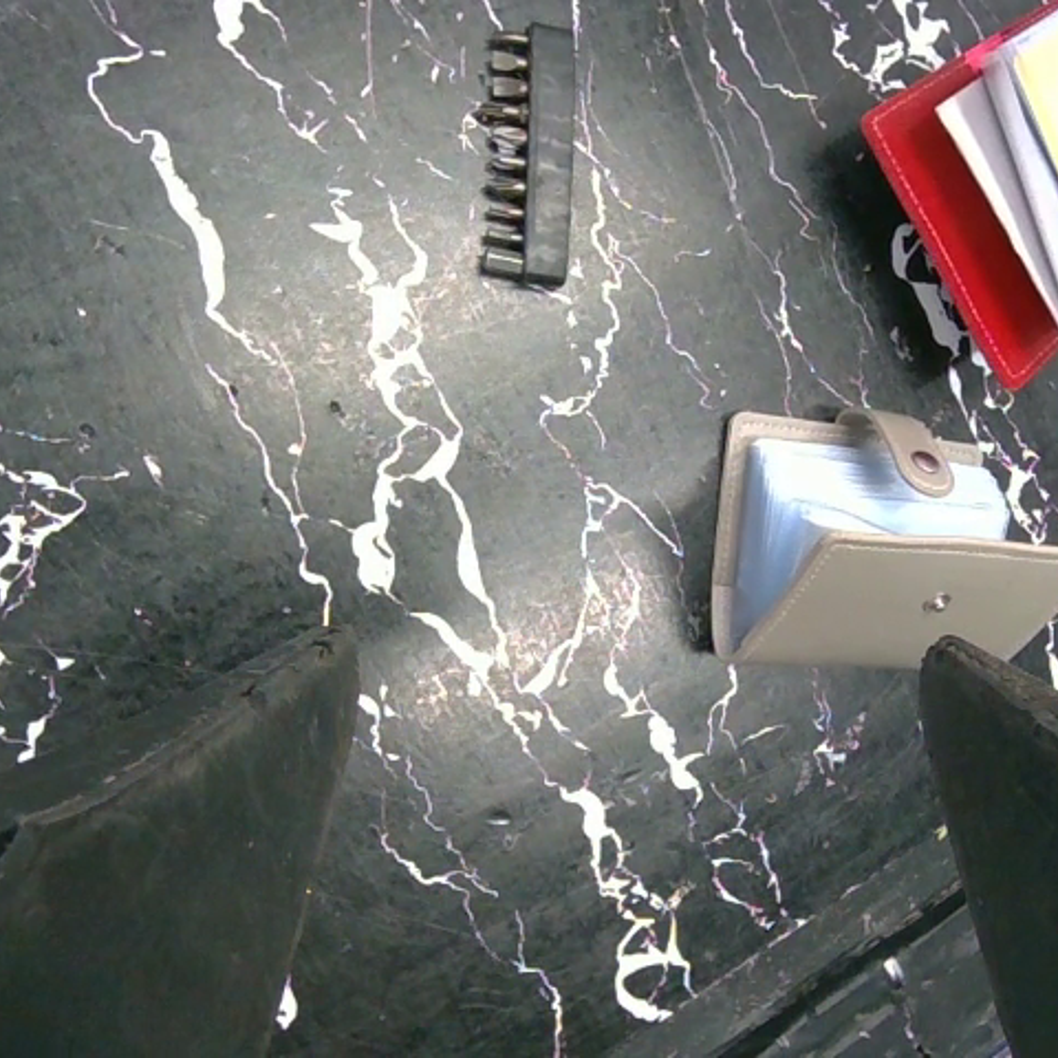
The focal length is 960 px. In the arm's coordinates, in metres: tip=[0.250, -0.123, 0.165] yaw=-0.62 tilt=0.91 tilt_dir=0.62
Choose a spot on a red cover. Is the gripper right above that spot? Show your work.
Red cover: pixel (944, 199)
Where the gripper would land: (449, 582)
Offset right in the picture: about 0.155 m
Offset up in the picture: about 0.124 m
Picture right, in the arm's axes = (cos(yaw), sin(yaw)) = (cos(-0.62), sin(-0.62)) = (0.814, -0.581)
Picture up, in the arm's axes = (-sin(yaw), cos(yaw)) = (0.581, 0.814)
Move = offset right * picture right + offset up * picture up = 0.155 * (0.814, -0.581) + 0.124 * (0.581, 0.814) = (0.198, 0.011) m
Target = tip + move = (0.250, -0.123) + (0.198, 0.011) = (0.448, -0.112) m
Distance to move = sqrt(0.198^2 + 0.011^2) = 0.198 m
Lined up (within 0.02 m)? 0.198 >= 0.02, so no
